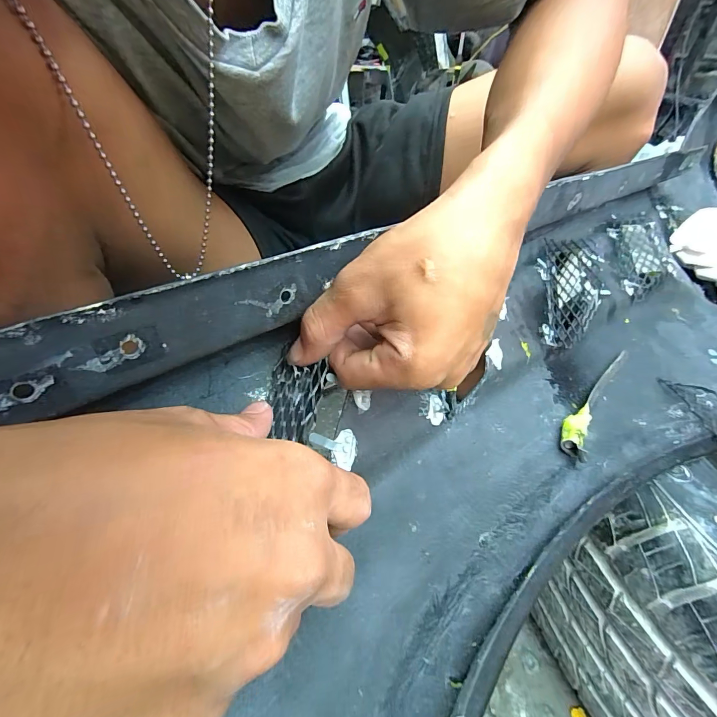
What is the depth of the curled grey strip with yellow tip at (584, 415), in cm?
29.1
